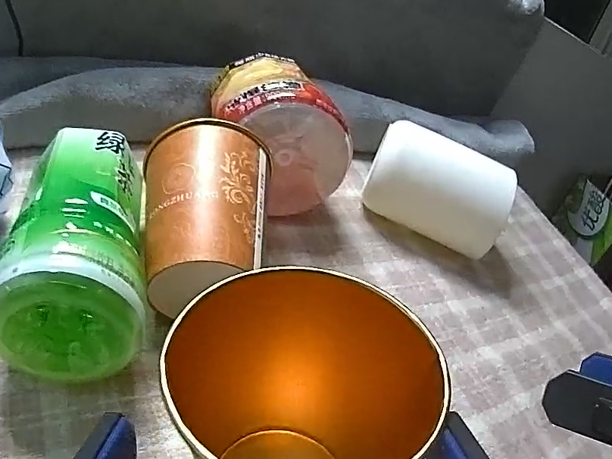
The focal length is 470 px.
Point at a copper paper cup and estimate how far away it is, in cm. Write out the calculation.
Position in the image: (204, 169)
Edge pixels: (145, 218), (263, 217)
Span in the image = sqrt((263 - 145)^2 + (218 - 217)^2) = 118 px
Physical span: about 5.4 cm
Depth = focal length * physical span / span in the image = 470 * 5.4 / 118 = 21.5 cm
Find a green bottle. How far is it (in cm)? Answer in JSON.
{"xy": [64, 306], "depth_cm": 15.1}
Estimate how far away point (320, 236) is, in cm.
29.8
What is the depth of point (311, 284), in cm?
13.6
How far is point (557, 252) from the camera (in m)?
0.386
